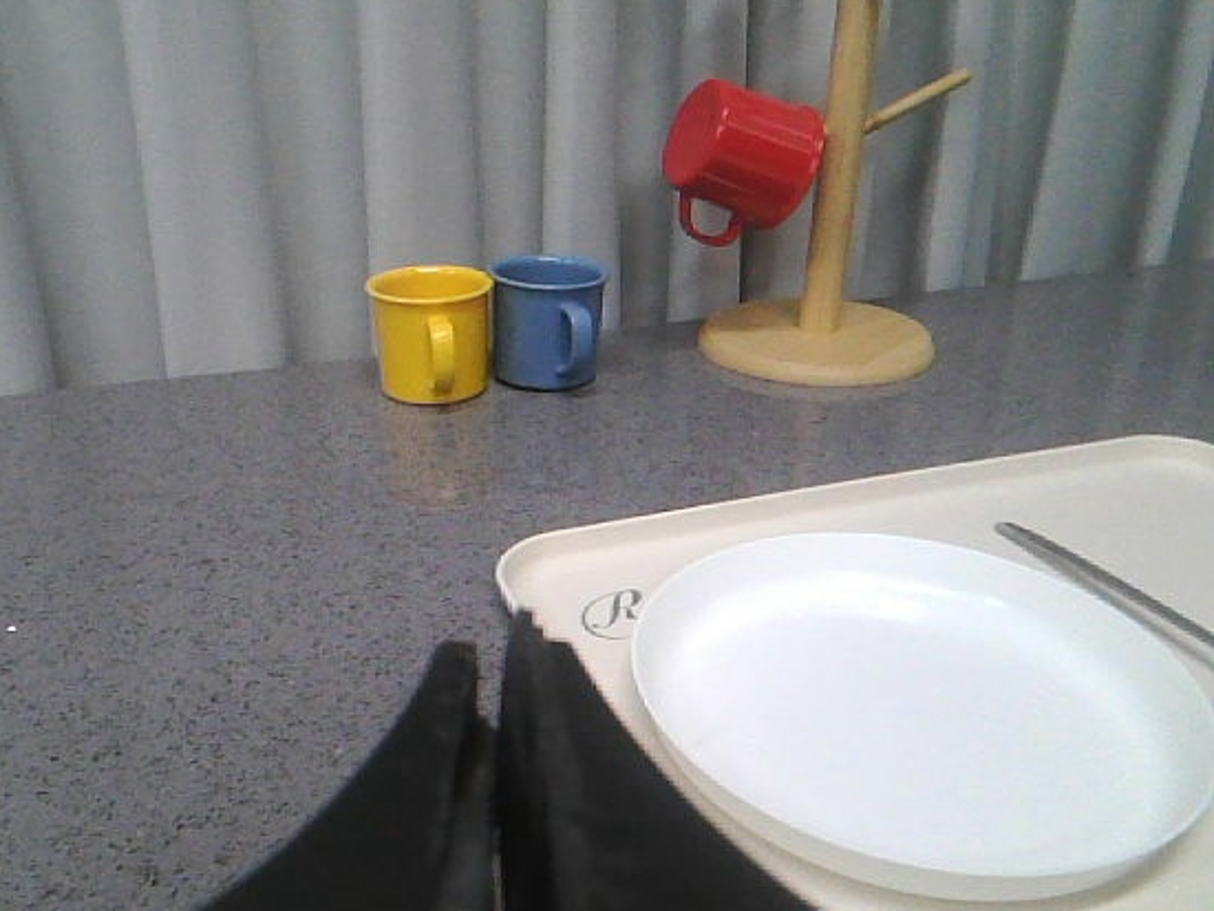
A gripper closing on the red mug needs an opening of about 89 millimeters.
